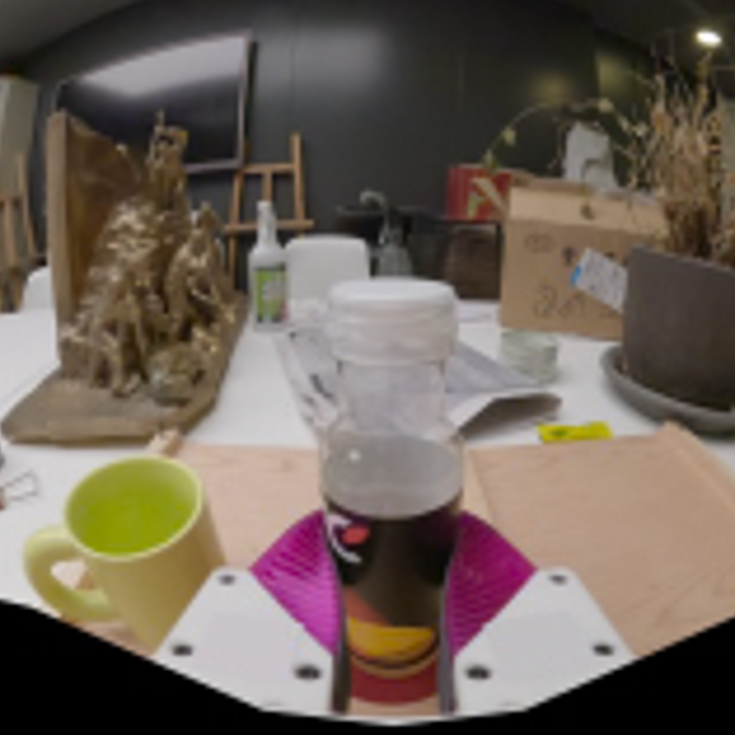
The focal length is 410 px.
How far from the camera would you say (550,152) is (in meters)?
2.110

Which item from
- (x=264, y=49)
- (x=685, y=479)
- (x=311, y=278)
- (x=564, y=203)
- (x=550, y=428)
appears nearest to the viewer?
(x=685, y=479)

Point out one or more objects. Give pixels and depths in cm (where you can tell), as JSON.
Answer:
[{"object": "dark pot", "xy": [695, 320], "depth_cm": 34.5}, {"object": "clear glass pitcher", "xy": [390, 465]}, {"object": "table", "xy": [667, 526], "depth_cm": 24.6}, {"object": "yellow-green mug", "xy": [128, 550]}]

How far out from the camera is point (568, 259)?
66.6 centimetres

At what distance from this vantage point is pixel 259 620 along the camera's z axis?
0.081 meters

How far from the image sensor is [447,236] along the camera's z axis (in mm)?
1833

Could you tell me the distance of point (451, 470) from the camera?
0.360 ft

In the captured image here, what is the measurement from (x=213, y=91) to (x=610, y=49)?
286.7 centimetres

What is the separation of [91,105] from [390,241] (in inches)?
97.35

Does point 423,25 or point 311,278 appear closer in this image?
point 311,278

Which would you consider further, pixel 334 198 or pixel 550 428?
pixel 334 198

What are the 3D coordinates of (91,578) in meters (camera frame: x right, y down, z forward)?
(-0.188, 0.142, 0.195)

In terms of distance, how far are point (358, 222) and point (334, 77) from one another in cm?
89.4

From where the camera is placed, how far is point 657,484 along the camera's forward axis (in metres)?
0.297

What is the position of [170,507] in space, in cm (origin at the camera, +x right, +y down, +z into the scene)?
(-11.3, 8.0, 20.4)

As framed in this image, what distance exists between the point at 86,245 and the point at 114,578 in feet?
1.611

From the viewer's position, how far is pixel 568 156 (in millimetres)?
1800

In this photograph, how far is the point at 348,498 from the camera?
108 millimetres
